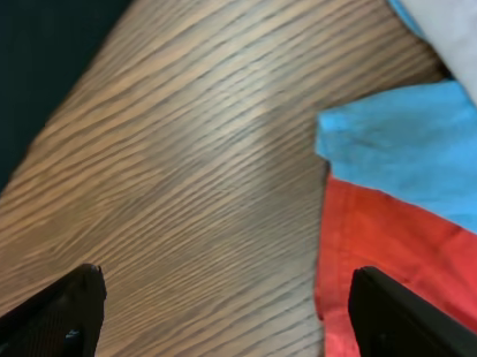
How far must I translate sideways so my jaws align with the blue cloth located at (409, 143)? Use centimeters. 9.7 right
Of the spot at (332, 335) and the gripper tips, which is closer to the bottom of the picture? the spot at (332, 335)
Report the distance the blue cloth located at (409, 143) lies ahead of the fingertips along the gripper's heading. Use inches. 4.4
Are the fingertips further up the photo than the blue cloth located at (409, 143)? no
